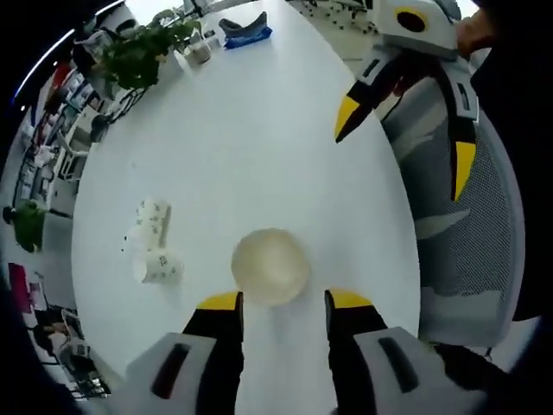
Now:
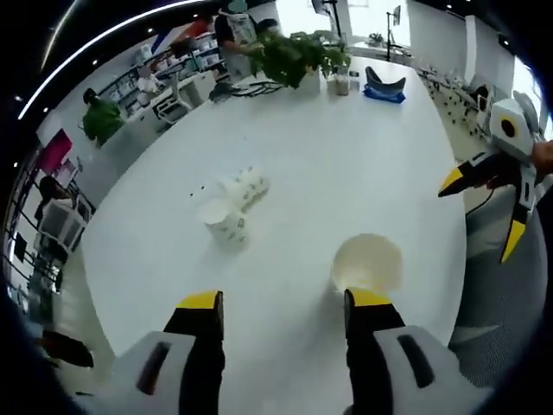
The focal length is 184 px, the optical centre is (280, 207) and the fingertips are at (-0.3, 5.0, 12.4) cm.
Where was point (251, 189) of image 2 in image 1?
[155, 221]
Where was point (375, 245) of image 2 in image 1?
[270, 237]
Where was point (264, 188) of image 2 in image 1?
[165, 211]
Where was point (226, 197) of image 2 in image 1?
[138, 247]
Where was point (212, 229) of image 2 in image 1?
[146, 282]
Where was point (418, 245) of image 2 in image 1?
[340, 187]
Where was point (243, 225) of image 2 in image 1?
[166, 261]
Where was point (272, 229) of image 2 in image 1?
[192, 245]
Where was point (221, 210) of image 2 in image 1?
[140, 264]
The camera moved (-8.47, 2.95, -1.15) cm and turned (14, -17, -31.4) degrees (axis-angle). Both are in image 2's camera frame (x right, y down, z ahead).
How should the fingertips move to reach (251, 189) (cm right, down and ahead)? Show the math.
Same point in image 1: (155, 221)
Lens distortion: too large to triangulate
Depth ≈ 33.2 cm
Right of the camera = (x - centre x) * depth / focal length = (251 - 280) * 33.2 / 184 = -5.2 cm
Down from the camera = (y - centre y) * depth / focal length = (189 - 207) * 33.2 / 184 = -3.2 cm
Offset = (right, down, depth) - fingertips = (-5.2, -3.2, 33.2) - (-0.3, 5.0, 12.4) = (-4.9, -8.2, 20.8) cm
Between the fingers? no
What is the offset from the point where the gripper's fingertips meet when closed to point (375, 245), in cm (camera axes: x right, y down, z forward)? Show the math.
Same point in image 1: (270, 237)
Lens distortion: too large to triangulate
Depth ≈ 17.0 cm
Right of the camera ≈ 9.8 cm
Down from the camera ≈ 3.9 cm
Offset = (right, down, depth) - fingertips = (9.8, 3.9, 17.0) - (-0.3, 5.0, 12.4) = (10.1, -1.1, 4.6) cm
Between the fingers? no
